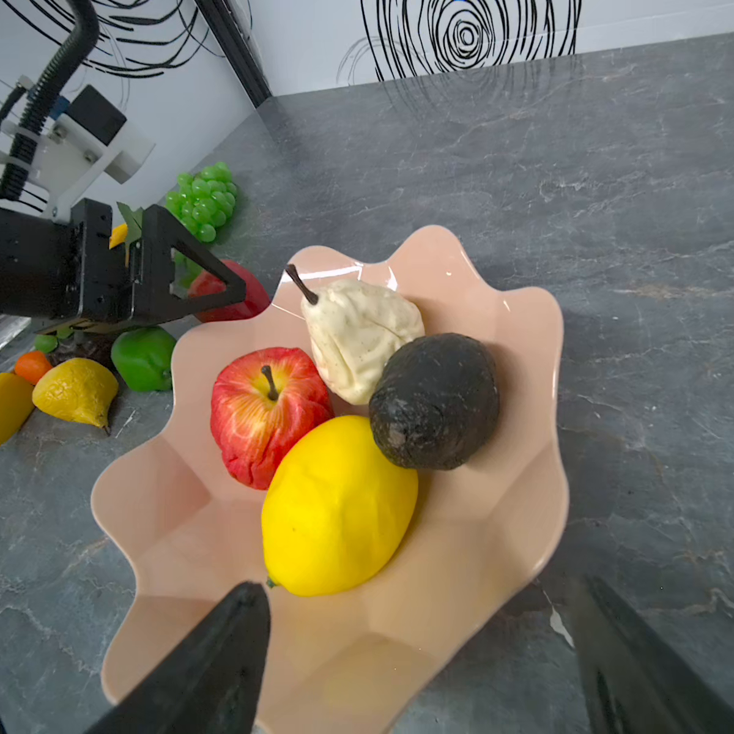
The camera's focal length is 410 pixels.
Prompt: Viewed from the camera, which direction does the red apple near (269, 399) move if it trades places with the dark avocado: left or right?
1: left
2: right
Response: 2

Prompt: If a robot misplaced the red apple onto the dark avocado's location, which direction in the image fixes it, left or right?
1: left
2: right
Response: 1

